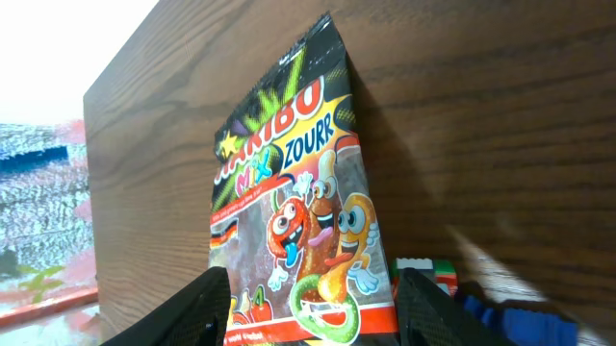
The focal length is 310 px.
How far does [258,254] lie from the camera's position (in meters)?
0.137

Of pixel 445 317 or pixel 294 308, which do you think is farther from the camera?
pixel 294 308

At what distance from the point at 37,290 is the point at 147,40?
608mm

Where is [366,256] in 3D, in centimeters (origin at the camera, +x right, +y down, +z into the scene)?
(1.8, 2.6, 9.9)

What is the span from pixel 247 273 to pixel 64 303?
727 millimetres

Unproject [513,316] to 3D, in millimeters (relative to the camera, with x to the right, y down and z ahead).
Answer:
(66, 47, 101)

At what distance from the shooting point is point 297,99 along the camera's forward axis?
144mm

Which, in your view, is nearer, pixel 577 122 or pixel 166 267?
pixel 577 122

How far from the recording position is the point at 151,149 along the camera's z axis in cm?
31.0

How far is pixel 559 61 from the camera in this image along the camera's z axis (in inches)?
3.68

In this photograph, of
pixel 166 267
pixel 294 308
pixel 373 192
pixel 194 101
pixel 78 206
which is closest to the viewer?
pixel 294 308

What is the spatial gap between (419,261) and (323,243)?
3.6 centimetres

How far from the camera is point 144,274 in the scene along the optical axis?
334mm

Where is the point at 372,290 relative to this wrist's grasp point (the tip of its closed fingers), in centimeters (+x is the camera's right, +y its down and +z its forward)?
(2.0, 0.2, 0.0)

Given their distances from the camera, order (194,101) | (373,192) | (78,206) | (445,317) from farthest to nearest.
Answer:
(78,206) → (194,101) → (373,192) → (445,317)

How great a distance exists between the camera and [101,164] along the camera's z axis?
431 mm

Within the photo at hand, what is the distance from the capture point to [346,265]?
0.102 metres

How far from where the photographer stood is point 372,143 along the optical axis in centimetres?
13.8

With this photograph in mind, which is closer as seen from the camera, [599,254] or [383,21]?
[599,254]

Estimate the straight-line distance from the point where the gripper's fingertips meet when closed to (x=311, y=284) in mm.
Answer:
16

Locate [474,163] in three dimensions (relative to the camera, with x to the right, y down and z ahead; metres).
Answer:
(0.058, -0.003, 0.110)

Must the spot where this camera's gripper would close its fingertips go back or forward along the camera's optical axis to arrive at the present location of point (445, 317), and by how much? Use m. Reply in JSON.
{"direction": "back", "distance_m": 0.032}

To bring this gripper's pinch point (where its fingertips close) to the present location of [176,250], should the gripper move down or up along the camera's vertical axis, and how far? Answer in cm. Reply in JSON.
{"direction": "down", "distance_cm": 3.5}

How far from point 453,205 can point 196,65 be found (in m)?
0.213

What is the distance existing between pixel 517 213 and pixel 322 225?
0.212ft

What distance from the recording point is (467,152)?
112 mm

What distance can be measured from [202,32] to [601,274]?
25.9 centimetres
